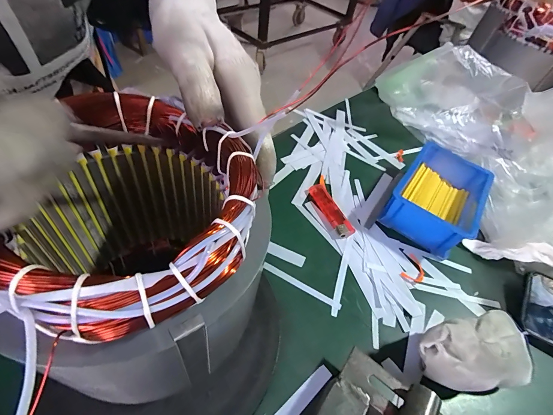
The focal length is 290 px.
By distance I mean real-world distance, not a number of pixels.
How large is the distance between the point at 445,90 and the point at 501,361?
53.0 cm

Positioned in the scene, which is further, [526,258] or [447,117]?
[447,117]

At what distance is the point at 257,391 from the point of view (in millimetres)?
233

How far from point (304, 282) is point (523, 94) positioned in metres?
0.457

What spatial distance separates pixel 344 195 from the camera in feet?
1.330

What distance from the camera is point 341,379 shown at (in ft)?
0.757

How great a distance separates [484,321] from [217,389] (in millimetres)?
229

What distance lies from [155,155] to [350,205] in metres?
0.268

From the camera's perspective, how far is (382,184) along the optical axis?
0.435 m

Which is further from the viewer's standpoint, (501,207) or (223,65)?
(501,207)

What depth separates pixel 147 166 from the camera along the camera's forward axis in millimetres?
207

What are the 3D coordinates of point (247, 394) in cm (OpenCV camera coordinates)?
(-2.2, 14.7, 23.0)

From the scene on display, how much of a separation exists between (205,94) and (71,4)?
93 mm

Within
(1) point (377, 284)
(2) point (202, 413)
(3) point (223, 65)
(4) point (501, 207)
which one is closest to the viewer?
(3) point (223, 65)

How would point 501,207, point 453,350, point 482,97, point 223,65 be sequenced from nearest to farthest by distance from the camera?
point 223,65
point 453,350
point 501,207
point 482,97

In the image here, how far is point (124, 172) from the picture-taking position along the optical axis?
0.205m

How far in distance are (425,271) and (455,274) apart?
0.128 ft

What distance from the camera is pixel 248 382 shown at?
23.5 centimetres

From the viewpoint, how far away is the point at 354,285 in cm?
31.8

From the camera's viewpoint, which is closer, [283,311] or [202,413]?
[202,413]

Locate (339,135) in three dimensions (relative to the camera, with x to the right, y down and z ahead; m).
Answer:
(0.105, -0.121, 0.490)

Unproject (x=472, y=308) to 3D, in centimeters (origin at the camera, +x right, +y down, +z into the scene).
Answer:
(21.6, 11.1, 32.3)

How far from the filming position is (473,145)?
490 mm
